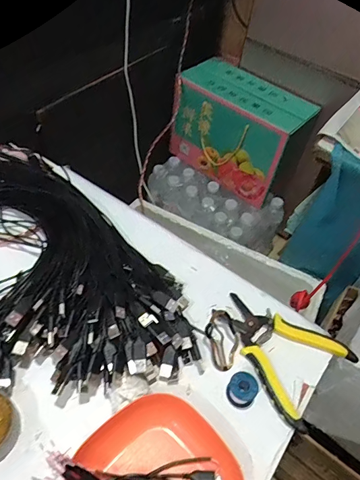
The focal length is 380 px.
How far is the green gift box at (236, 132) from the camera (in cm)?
98.9
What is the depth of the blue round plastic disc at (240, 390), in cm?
40.5
